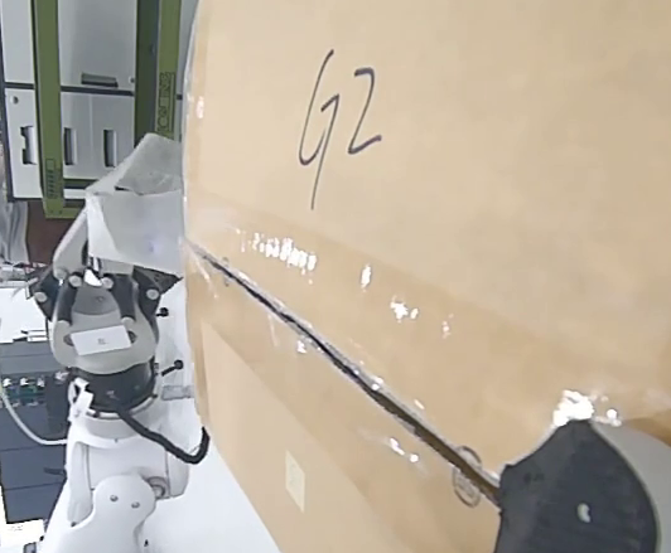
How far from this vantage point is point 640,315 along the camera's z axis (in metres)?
0.104

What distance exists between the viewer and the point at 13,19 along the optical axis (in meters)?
1.732

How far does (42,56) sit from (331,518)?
1766 mm

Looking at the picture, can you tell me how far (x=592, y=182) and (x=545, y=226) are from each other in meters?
0.012

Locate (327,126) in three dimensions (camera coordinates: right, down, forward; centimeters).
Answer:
(-0.5, -4.4, 19.5)

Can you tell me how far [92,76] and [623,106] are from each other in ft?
6.558

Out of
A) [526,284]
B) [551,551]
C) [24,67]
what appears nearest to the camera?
[551,551]

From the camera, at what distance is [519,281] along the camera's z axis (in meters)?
0.126

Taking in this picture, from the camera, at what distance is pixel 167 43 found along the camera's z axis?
5.610ft

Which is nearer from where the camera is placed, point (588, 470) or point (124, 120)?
point (588, 470)

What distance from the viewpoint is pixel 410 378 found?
160 mm

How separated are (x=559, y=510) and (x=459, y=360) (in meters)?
0.054

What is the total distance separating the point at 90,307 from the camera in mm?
396

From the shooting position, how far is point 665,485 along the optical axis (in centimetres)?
8.1

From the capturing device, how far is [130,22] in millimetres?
1819

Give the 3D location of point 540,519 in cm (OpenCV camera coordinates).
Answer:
(3.0, 3.6, 8.7)

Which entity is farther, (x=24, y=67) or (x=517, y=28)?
(x=24, y=67)

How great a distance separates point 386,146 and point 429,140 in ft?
0.051

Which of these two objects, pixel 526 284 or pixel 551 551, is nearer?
pixel 551 551

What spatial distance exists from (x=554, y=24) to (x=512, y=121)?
18mm

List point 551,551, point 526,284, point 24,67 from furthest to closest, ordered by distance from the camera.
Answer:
point 24,67 > point 526,284 > point 551,551

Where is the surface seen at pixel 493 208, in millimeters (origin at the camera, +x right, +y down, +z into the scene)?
(31, -13, 132)

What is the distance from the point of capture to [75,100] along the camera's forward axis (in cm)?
186.6
